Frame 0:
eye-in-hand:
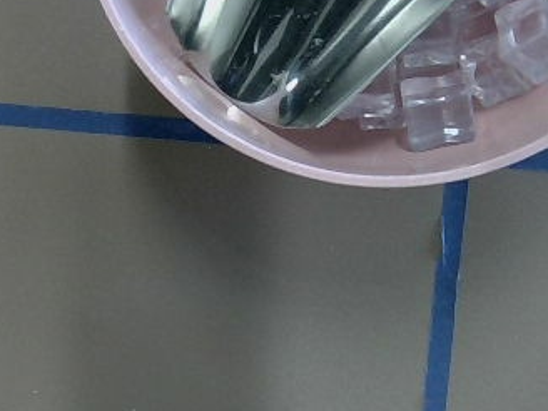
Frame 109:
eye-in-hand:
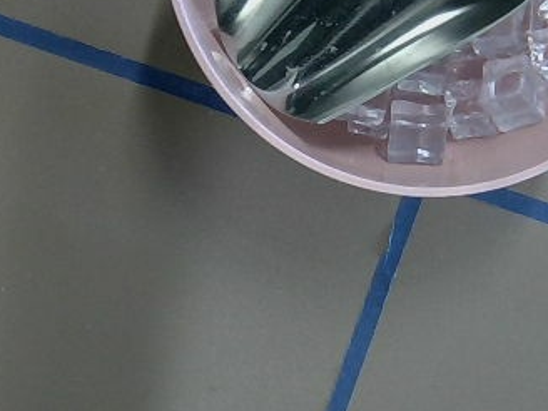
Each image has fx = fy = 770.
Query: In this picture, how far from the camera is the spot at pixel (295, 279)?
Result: By my estimate, the spot at pixel (295, 279) is 39.1cm from the camera.
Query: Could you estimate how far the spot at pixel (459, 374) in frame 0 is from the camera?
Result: The spot at pixel (459, 374) in frame 0 appears at a camera distance of 34.1cm.
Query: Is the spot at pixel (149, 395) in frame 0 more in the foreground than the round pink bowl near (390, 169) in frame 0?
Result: no
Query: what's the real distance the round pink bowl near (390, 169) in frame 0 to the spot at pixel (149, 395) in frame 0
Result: In the real scene, the round pink bowl near (390, 169) in frame 0 and the spot at pixel (149, 395) in frame 0 are separated by 16.3cm, point to point.
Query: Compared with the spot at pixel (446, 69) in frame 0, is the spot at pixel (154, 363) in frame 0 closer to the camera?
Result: no
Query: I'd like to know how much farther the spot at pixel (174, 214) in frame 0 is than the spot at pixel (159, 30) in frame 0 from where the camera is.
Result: Compared with the spot at pixel (159, 30) in frame 0, the spot at pixel (174, 214) in frame 0 is farther from the lens by 7.6cm.
